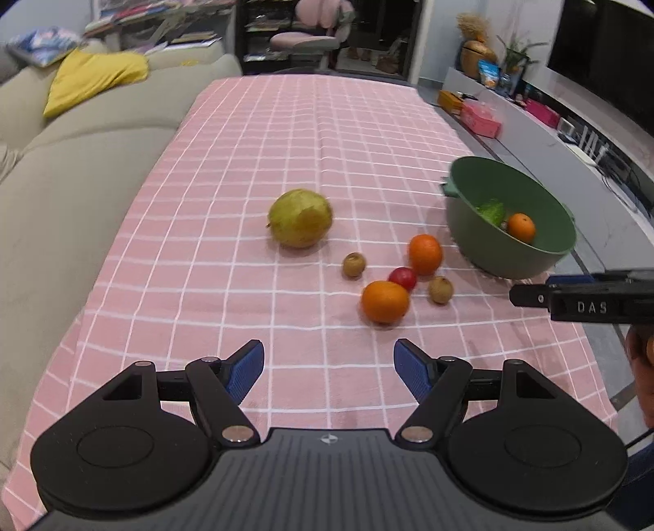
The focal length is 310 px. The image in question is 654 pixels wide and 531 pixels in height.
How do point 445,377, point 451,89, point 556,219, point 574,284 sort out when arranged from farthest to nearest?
point 451,89 → point 556,219 → point 574,284 → point 445,377

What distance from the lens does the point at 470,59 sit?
1.927 m

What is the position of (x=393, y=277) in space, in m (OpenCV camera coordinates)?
(0.066, 0.005, 0.310)

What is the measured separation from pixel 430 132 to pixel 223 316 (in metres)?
0.619

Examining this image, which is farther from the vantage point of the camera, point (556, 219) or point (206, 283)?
point (556, 219)

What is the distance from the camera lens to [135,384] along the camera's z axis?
2.99 inches

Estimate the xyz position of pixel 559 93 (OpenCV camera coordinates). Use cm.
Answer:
(160.0, -124.9, 139.1)

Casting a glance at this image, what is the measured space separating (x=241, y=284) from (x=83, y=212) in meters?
0.331

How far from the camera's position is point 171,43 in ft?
3.641

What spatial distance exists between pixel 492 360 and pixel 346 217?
9.86 inches

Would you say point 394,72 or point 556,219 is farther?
point 394,72

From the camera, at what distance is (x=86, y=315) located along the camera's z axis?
10.08 inches

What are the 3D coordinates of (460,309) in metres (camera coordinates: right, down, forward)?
(0.146, 0.041, 0.317)

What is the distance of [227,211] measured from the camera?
1.255 feet

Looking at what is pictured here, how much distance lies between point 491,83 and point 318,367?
8.498 ft

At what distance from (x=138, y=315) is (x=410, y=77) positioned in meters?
3.306

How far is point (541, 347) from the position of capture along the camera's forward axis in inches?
11.43

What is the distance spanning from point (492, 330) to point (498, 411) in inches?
11.00

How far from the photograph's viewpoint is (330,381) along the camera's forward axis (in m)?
0.254

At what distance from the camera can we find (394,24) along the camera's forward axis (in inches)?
117.09

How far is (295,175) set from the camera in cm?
45.0

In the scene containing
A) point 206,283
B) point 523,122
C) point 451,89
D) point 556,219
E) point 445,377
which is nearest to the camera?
point 445,377
